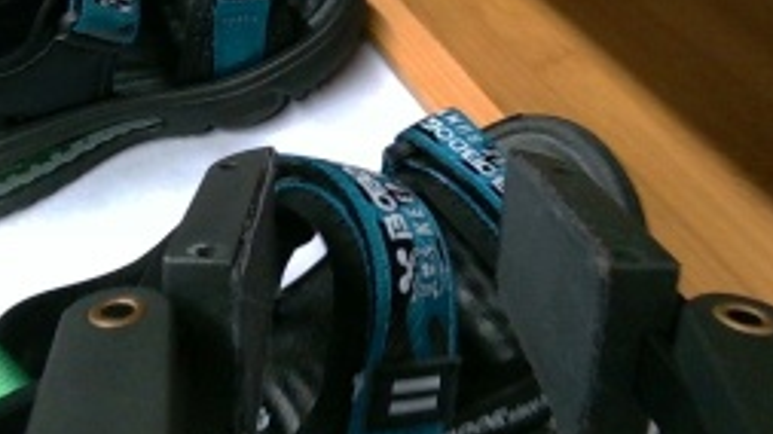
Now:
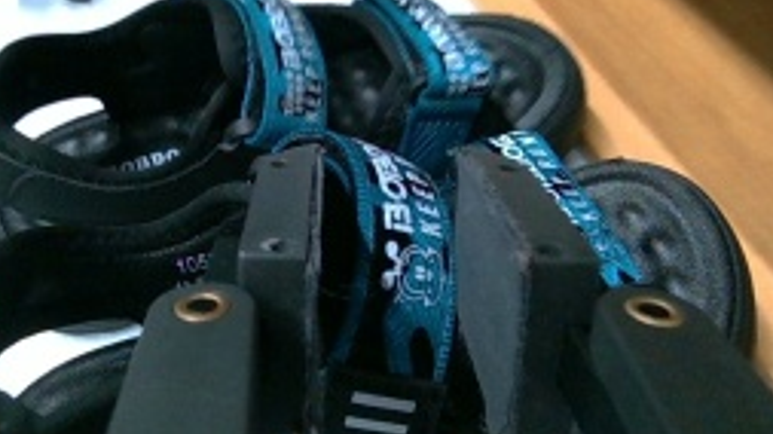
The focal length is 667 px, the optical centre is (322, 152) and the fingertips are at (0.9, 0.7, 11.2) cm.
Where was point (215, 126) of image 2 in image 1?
[49, 22]
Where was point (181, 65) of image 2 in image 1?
out of view
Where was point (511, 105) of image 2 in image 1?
[306, 8]
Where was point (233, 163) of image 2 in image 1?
[69, 49]
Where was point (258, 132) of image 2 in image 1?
[81, 20]
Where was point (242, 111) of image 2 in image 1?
[70, 7]
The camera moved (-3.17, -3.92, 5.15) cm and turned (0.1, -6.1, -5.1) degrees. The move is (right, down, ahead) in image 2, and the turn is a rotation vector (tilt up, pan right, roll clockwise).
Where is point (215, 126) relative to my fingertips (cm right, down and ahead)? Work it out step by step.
Match in image 1: (49, 22)
Lens distortion: small
Without the rotation = (49, 22) rotated by (-0.1, 6.1, 5.1) degrees = (141, 8)
Disparity in y = 8 - 126 = -118 px
Pixels from centre = 8 - 152 = -144 px
Depth = (focal length · move down - pixels from centre · move ahead) / disparity = (667 · (-3.92) - (-144) · 5.15) / (-118) = (-2614.64 - (-741.6)) / (-118) = -1873.04 / (-118) = 15.9 cm
Right of the camera = (x - centre x) · depth / focal length = (215 - 322) · 15.9 / 667 = -2.6 cm
Down from the camera = (y - centre y) · depth / focal length = (126 - 152) · 15.9 / 667 = -0.6 cm
From the fingertips = (right, down, depth) - fingertips = (-2.6, -0.6, 15.9) - (0.9, 0.7, 11.2) = (-3.5, -1.3, 4.7) cm
Would closing now pinch that exact spot? no
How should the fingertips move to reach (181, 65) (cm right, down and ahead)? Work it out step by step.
Match in image 1: out of view, so can't triangulate
Depth by eye ≈ 20.4 cm
Right of the camera = (x - centre x) · depth / focal length = (181 - 322) · 20.4 / 667 = -4.3 cm
Down from the camera = (y - centre y) · depth / focal length = (65 - 152) · 20.4 / 667 = -2.7 cm
From the fingertips = (right, down, depth) - fingertips = (-4.3, -2.7, 20.4) - (0.9, 0.7, 11.2) = (-5.2, -3.4, 9.2) cm
Would closing now pinch that exact spot? no
